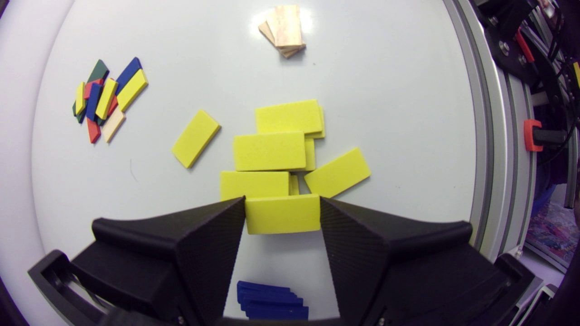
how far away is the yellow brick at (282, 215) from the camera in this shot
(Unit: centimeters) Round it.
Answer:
14
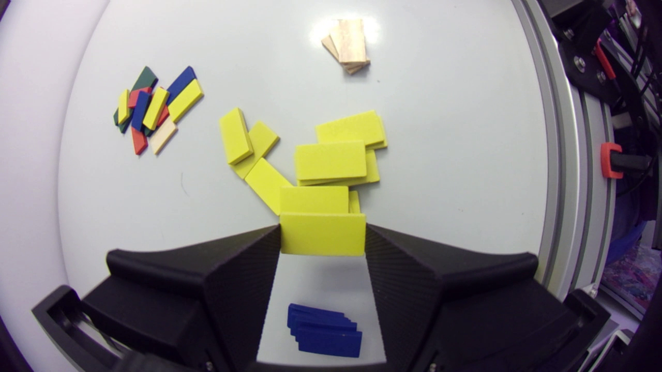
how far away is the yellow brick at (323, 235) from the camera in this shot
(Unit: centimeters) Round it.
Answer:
14
